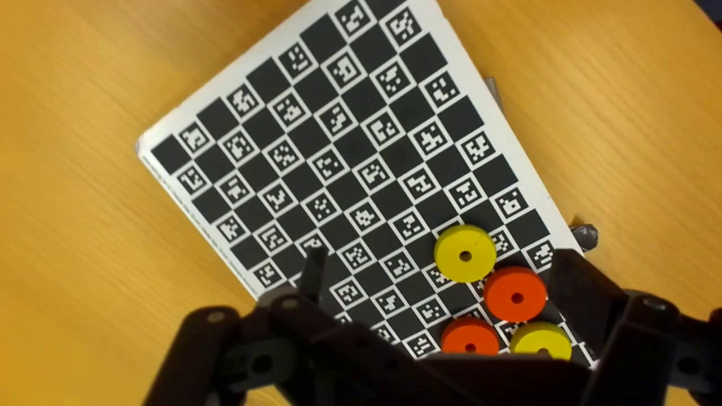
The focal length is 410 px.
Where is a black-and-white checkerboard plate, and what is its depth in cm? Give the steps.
Position in the image: (339, 148)
Edge pixels: (256, 297), (496, 106)
Apparent size = √((496 - 256)² + (297 - 106)²) = 307 px
True size ≈ 19.8 cm
Distance = focal length × true size / apparent size = 410 × 19.8 / 307 = 26.4 cm
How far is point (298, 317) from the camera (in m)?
0.108
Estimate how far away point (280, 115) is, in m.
0.246
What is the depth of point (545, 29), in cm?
24.0
